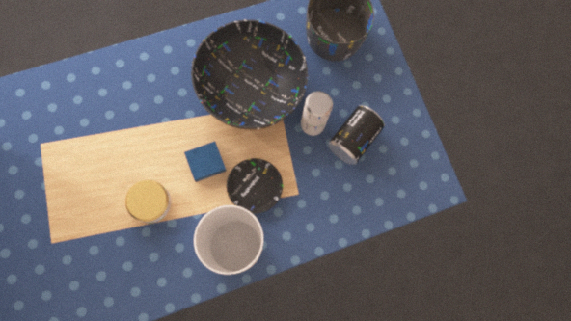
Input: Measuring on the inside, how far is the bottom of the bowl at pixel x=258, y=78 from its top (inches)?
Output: 3.3 inches
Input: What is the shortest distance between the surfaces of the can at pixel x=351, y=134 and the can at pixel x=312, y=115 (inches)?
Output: 1.1 inches
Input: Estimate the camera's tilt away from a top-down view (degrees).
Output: 14°
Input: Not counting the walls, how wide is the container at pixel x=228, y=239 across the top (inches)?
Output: 4.3 inches
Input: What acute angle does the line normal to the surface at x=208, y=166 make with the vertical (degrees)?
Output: 0°
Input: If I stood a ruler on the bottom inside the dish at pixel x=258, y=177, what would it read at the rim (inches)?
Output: 0.6 inches
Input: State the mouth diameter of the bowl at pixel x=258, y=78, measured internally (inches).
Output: 9.1 inches
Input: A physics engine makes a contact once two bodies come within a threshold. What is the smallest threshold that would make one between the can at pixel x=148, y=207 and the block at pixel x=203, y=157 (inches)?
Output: 2.3 inches
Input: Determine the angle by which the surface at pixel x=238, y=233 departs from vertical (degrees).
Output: 90°
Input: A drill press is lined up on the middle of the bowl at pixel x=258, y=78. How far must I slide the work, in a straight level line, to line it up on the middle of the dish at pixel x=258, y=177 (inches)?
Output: 8.7 inches
